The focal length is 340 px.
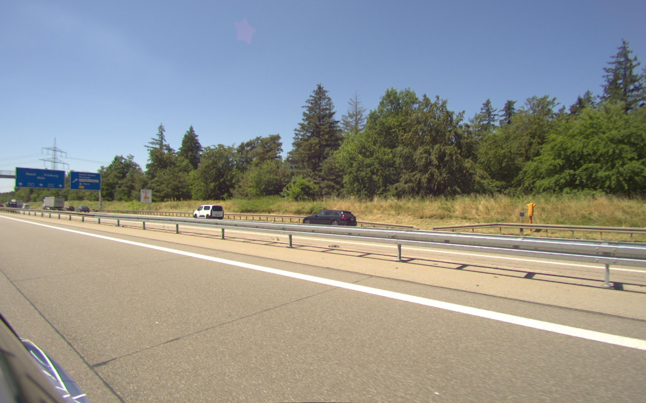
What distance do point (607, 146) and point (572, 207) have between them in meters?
10.7

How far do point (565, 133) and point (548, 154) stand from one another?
4029 mm

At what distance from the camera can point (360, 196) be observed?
47.9m

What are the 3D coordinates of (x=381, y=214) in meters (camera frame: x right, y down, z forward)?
(6.17, 1.33, 32.63)

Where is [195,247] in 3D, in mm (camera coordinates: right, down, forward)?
(-4112, 1545, 11279)

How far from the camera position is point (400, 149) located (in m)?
43.8

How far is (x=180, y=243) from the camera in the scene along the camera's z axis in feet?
41.0

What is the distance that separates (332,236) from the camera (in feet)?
30.6

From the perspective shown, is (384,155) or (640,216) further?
(384,155)

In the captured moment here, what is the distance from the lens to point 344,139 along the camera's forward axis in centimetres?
6682

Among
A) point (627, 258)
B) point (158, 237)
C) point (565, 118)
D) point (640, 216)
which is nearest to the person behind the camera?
point (627, 258)

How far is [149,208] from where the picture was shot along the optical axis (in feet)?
231

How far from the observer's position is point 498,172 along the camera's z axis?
4088 centimetres

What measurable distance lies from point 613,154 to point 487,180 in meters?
11.3

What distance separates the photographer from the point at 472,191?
40.9 metres

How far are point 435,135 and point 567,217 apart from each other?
68.8 feet

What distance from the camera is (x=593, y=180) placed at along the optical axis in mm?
32682

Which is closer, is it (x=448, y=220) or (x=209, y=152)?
(x=448, y=220)

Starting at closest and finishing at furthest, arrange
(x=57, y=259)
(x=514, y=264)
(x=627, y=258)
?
(x=627, y=258), (x=514, y=264), (x=57, y=259)

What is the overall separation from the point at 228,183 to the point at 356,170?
40340 millimetres

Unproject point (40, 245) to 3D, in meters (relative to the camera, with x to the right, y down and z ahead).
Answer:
(-10.21, 1.61, 12.36)

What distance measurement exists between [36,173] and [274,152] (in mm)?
58341

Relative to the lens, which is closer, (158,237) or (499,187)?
(158,237)
